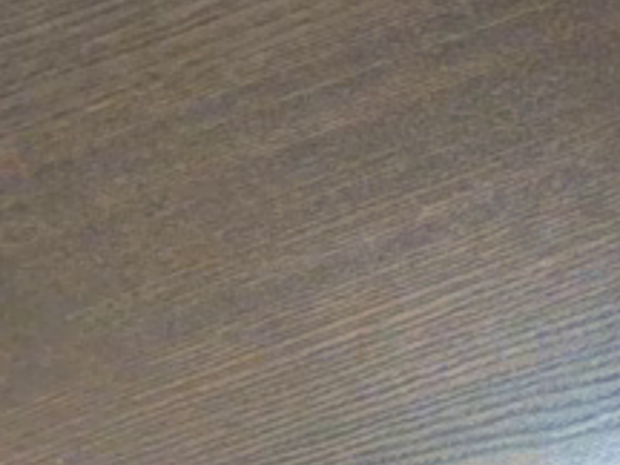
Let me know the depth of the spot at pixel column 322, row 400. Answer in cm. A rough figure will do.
Around 32 cm.
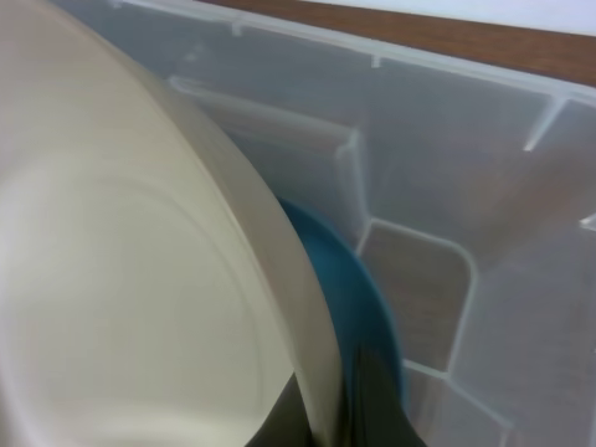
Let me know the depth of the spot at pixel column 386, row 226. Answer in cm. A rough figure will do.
Around 25 cm.
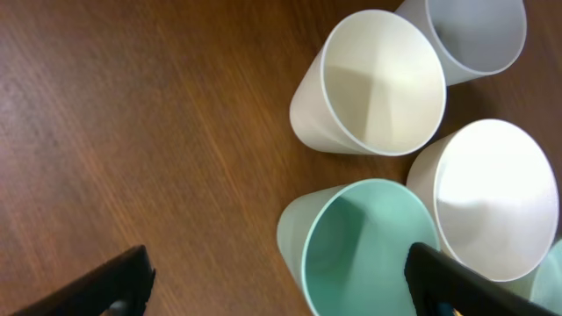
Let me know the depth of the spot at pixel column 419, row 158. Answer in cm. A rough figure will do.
Around 24 cm.
